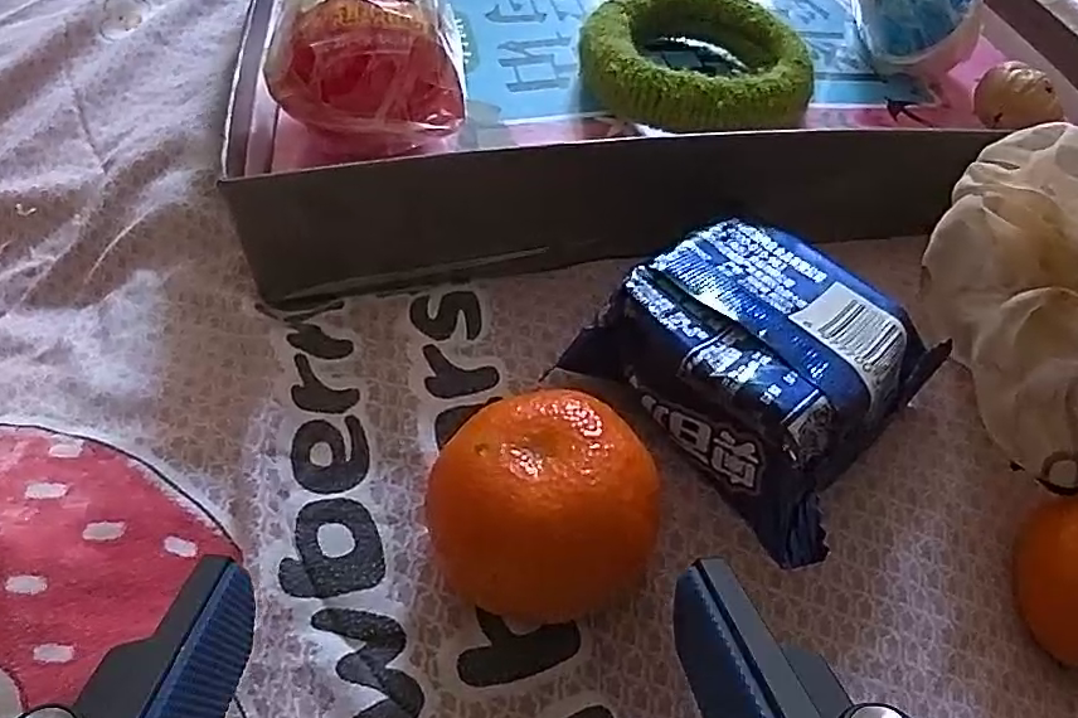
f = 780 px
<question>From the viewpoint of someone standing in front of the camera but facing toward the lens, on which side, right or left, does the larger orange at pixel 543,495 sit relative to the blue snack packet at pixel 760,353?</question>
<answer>Right.</answer>
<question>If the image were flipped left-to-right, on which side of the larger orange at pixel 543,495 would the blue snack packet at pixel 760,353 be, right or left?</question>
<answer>Left.</answer>
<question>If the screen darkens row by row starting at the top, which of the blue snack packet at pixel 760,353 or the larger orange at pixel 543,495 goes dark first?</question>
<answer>The blue snack packet.</answer>
